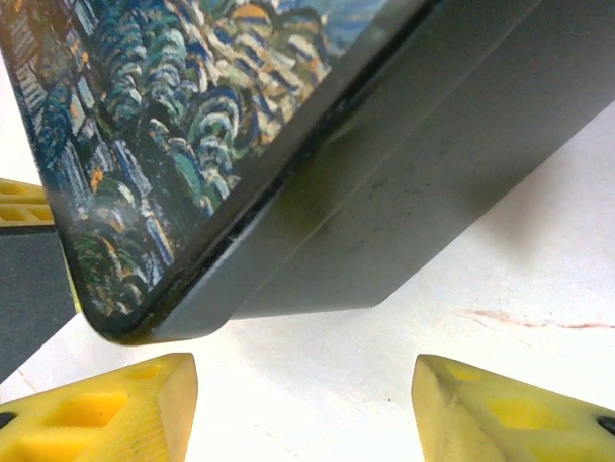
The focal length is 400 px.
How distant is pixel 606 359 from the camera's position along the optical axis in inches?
3.65

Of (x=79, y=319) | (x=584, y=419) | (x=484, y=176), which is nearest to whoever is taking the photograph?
(x=584, y=419)

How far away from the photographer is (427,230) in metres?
0.094

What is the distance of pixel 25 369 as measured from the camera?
25.6cm

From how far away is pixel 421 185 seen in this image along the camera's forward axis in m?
0.073

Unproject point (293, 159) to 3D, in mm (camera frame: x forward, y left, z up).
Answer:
(43, 2, 8)

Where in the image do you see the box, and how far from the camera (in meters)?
(180, 121), 0.053 meters

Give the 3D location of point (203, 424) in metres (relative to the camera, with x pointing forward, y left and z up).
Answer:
(0.161, 0.042, -0.079)

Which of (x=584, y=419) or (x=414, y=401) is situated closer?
(x=584, y=419)

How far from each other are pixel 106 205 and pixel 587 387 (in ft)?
0.363

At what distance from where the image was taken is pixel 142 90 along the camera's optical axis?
0.060 meters

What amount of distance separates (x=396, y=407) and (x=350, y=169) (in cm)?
9.5

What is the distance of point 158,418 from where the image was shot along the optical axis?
7.1 centimetres

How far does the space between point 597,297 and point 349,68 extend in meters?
0.091

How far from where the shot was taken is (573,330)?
0.097 meters

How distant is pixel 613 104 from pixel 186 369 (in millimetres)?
119

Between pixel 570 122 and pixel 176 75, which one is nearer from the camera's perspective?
pixel 176 75

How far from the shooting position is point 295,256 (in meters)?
0.067
